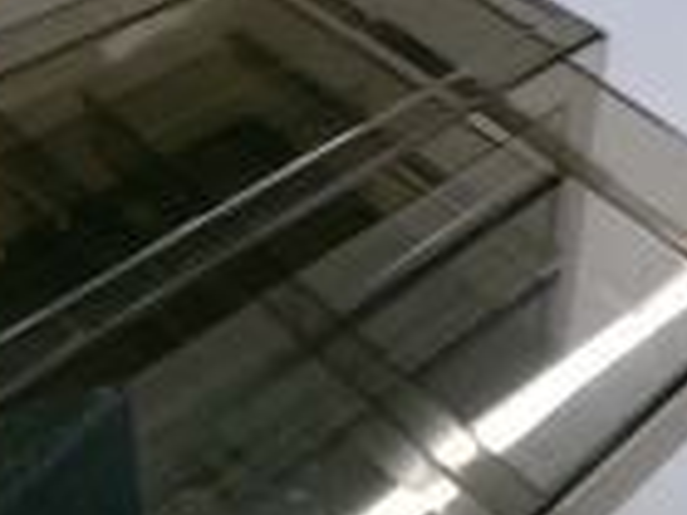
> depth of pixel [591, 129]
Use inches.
8.6 in
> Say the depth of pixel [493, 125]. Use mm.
208 mm
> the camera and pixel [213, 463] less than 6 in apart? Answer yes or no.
no
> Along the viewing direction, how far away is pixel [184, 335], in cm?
18.4 cm
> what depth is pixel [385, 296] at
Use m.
0.217 m
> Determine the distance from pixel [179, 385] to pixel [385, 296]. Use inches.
1.9 in
